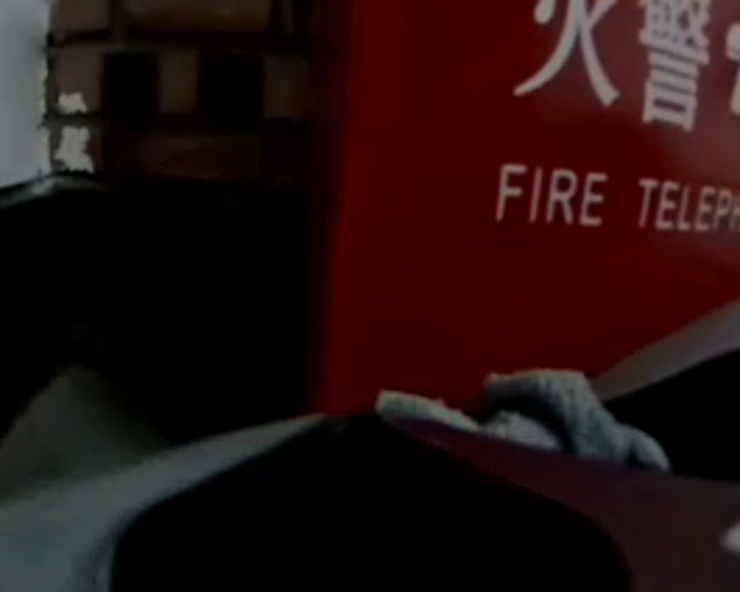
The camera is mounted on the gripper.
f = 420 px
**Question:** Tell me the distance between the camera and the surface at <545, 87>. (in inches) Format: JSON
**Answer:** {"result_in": 4.6}

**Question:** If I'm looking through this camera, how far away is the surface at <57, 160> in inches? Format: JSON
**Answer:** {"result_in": 10.2}

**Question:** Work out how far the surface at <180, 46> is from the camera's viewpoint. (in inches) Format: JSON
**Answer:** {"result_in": 9.7}

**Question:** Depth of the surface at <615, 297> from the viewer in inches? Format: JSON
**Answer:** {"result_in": 6.1}

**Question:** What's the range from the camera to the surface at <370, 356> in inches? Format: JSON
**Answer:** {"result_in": 5.4}

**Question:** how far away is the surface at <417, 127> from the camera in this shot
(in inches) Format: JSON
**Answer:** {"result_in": 4.5}

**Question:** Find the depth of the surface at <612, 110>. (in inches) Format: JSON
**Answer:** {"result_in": 5.0}

